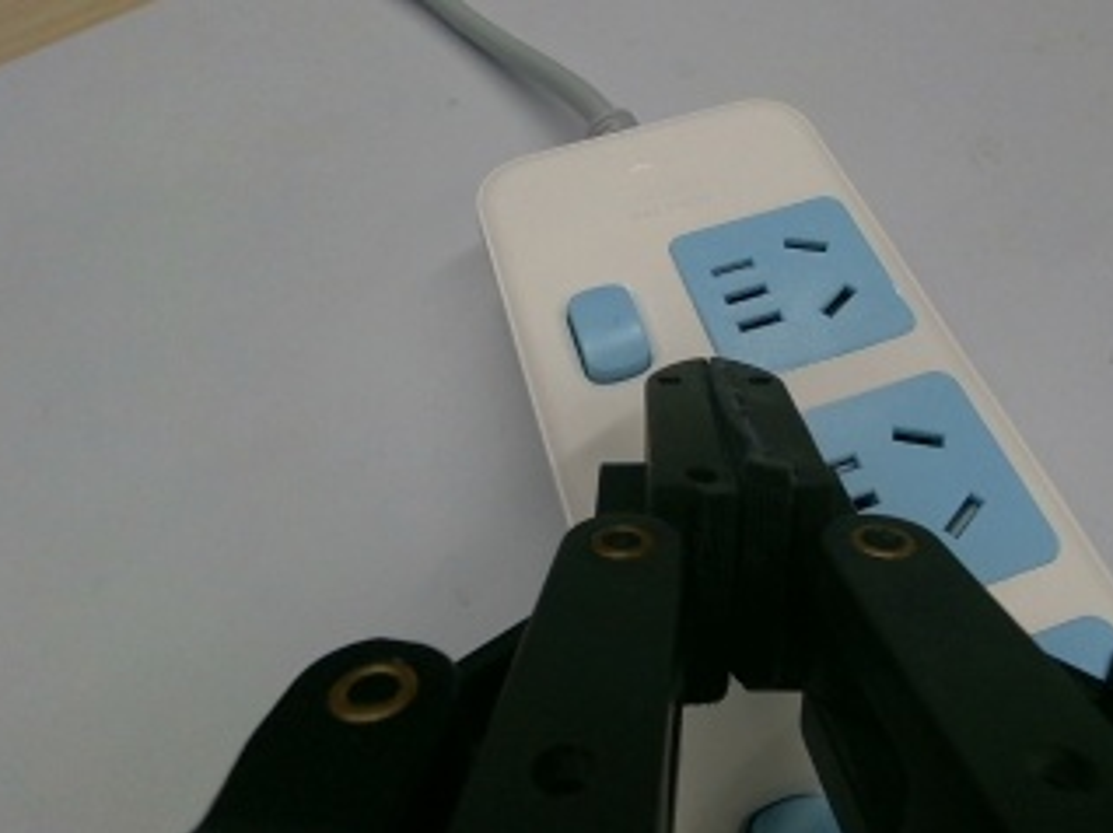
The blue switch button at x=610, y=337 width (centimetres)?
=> 1.1 cm
